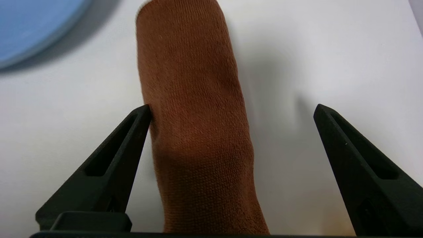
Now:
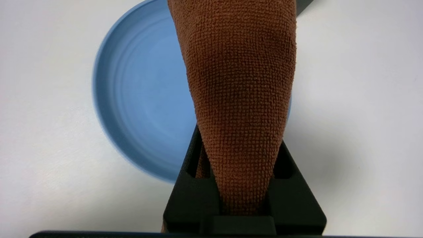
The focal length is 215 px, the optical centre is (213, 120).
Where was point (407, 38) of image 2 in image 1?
out of view
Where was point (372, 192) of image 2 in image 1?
[310, 26]
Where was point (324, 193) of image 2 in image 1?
[237, 45]
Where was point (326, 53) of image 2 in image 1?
out of view
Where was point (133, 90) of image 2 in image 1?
out of view
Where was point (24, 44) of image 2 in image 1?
out of view
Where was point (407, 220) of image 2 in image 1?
[370, 47]
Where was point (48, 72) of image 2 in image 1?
out of view
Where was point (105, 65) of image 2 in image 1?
out of view
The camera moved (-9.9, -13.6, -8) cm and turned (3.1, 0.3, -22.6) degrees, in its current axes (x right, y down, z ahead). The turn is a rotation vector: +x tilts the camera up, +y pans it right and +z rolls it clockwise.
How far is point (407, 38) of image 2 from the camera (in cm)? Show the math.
Match in image 1: out of view, so can't triangulate
Depth ≈ 34.5 cm
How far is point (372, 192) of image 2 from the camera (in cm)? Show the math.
Match in image 1: (310, 26)
Lens distortion: small
With the camera's turn undone = (310, 26) rotated by (-3.1, -0.3, 22.6) degrees = (333, 82)
Shift in y = 82 − 192 = -110 px
Pixels from centre = 82 − 120 = -38 px
Depth = (focal length × move down − pixels from centre × move ahead) ÷ shift = (215 × (-13.6) − (-38) × (-8)) ÷ (-110) = (-2924 − 304) ÷ (-110) = -3228 ÷ (-110) = 29.3 cm
